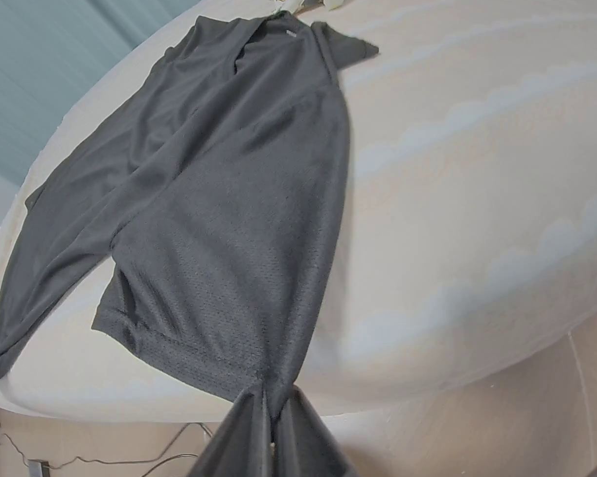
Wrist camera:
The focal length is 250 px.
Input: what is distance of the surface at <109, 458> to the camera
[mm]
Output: Roughly 483 millimeters.
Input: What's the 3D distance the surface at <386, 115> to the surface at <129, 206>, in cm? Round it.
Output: Just about 18 centimeters.
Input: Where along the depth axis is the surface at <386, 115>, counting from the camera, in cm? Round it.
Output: Close to 13 centimeters.
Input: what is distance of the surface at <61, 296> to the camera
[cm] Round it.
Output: Close to 17 centimeters.
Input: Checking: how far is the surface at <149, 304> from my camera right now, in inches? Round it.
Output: The camera is 5 inches from the surface at <149, 304>.
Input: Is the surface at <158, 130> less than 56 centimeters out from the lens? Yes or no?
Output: yes
